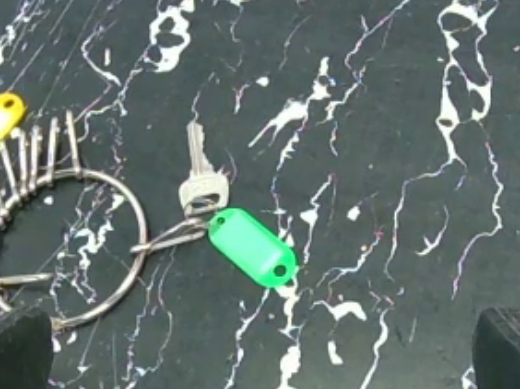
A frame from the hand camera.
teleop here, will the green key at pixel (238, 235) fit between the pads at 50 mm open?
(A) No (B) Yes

B

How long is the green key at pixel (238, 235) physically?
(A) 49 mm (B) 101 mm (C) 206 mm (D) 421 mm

A

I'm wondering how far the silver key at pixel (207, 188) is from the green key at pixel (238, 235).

31 mm

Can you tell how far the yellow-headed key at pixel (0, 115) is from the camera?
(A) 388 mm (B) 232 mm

A

